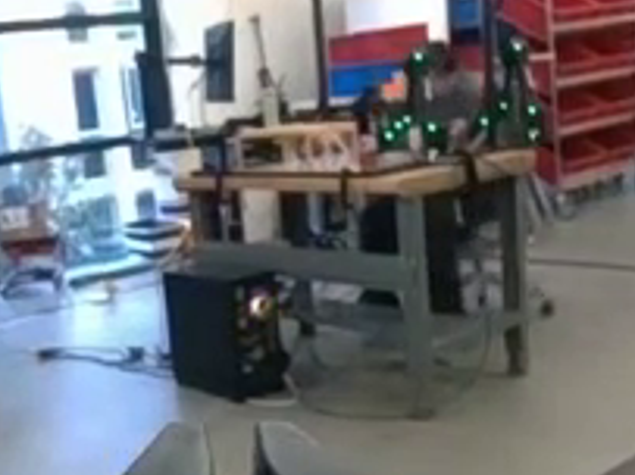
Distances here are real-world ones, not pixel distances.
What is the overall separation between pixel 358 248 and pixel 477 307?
0.582m

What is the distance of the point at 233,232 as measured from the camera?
3749 mm

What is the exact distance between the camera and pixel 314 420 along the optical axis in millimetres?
3310

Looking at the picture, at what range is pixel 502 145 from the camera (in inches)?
132.14

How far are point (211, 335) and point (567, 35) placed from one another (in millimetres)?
2251

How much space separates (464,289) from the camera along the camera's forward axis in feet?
12.648

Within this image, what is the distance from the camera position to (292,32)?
4.874 meters

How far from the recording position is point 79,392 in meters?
3.671

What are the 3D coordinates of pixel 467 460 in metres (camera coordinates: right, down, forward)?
(0.417, 0.643, 2.981)

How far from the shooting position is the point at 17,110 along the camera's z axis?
4794 mm

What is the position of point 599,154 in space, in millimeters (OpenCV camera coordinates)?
(1264, -370, 4995)

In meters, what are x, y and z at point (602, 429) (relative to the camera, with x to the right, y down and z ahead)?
(0.821, 0.573, 3.137)

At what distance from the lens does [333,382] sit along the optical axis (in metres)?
3.640

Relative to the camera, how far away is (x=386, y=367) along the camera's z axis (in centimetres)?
375.6
